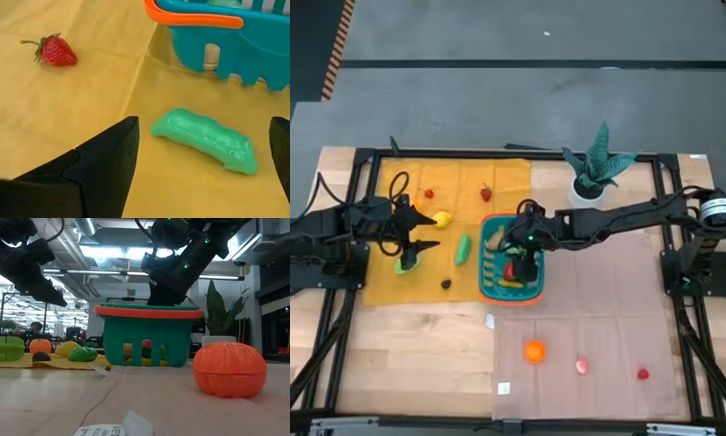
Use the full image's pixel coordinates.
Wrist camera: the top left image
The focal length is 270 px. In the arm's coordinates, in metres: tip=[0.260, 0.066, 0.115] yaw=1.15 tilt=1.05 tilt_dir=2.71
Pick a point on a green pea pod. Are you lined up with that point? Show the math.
Green pea pod: pixel (204, 140)
Where the gripper would land if lowered straight down: (192, 209)
Gap right in the image ≈ 0.009 m
Gap up in the image ≈ 0.046 m
Image right, in the arm's axes = (cos(yaw), sin(yaw)) = (cos(1.15), sin(1.15)) = (0.408, 0.913)
Image up, in the arm's axes = (-sin(yaw), cos(yaw)) = (-0.913, 0.408)
Move = gap right × image right + gap up × image up = 0.009 × (0.408, 0.913) + 0.046 × (-0.913, 0.408) = (-0.038, 0.027) m
Goal = tip + move = (0.260, 0.066) + (-0.038, 0.027) = (0.222, 0.093) m
Length of the move = √((-0.038)² + 0.027²) = 0.047 m
Lined up (within 0.02 m)? 0.047 ≥ 0.02, so no
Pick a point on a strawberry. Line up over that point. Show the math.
Strawberry: pixel (55, 53)
Where the gripper would land if lowered straight down: (192, 209)
Gap right in the image ≈ -0.135 m
Gap up in the image ≈ 0.139 m
Image right, in the arm's axes = (cos(yaw), sin(yaw)) = (cos(1.15), sin(1.15)) = (0.408, 0.913)
Image up, in the arm's axes = (-sin(yaw), cos(yaw)) = (-0.913, 0.408)
Move = gap right × image right + gap up × image up = -0.135 × (0.408, 0.913) + 0.139 × (-0.913, 0.408) = (-0.182, -0.067) m
Goal = tip + move = (0.260, 0.066) + (-0.182, -0.067) = (0.078, -0.001) m
Length of the move = √((-0.182)² + (-0.067)²) = 0.194 m
Lined up before the move (within 0.02 m)? 0.194 ≥ 0.02, so no
